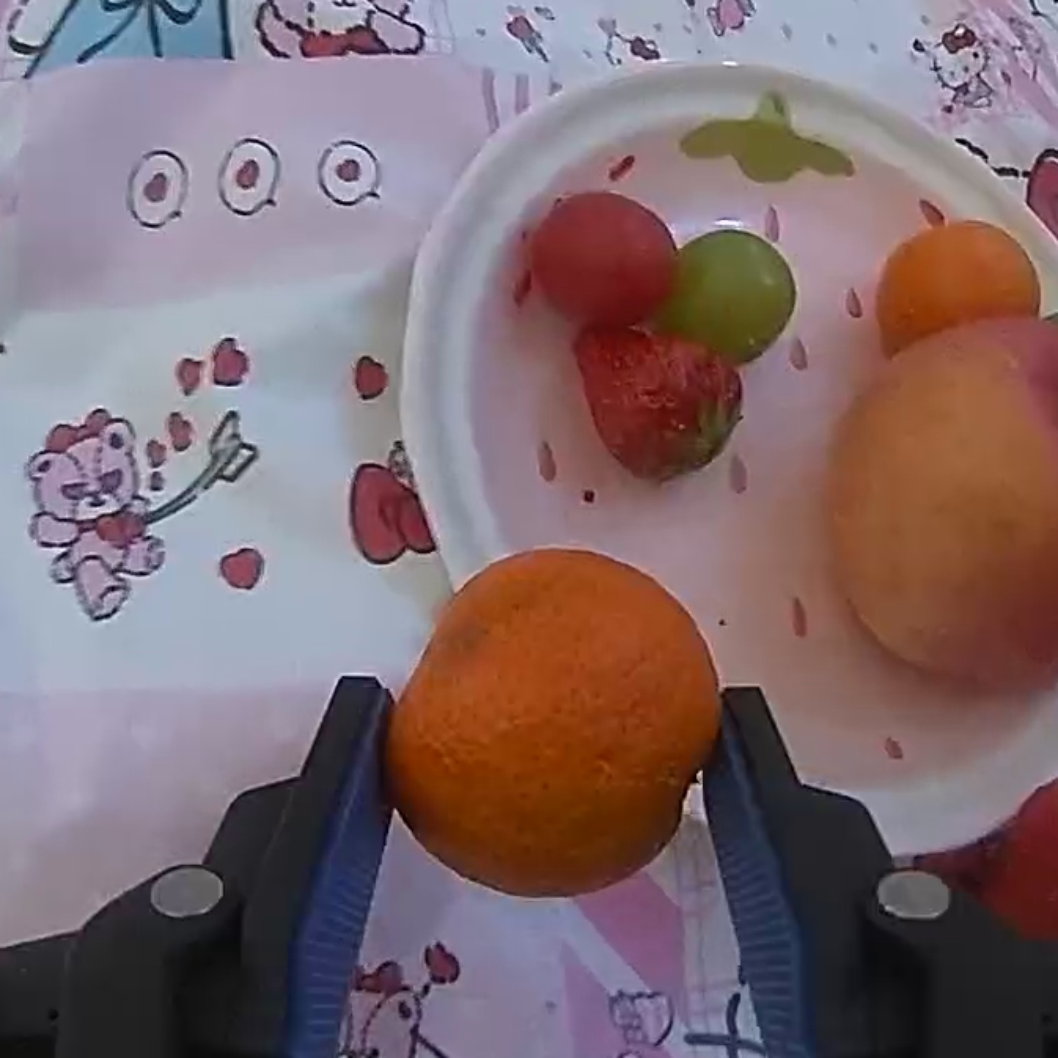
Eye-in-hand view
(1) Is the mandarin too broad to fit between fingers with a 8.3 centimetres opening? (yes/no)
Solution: no
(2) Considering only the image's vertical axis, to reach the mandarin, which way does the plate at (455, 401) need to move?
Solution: down
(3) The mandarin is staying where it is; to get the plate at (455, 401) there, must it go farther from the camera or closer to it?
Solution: closer
